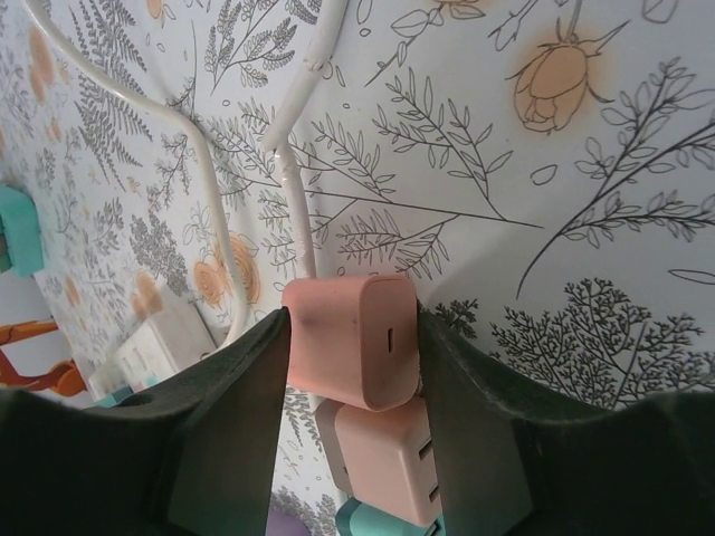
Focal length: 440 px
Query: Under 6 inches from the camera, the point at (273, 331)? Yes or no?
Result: yes
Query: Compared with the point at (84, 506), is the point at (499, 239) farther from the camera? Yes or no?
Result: yes
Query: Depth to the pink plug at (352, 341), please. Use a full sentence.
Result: The z-distance from the camera to the pink plug at (352, 341) is 5.3 inches.
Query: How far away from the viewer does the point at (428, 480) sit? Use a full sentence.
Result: Looking through the camera, the point at (428, 480) is about 5.9 inches away.
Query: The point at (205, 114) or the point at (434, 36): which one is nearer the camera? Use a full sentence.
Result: Of the two, the point at (205, 114) and the point at (434, 36), the one nearest the camera is the point at (434, 36).
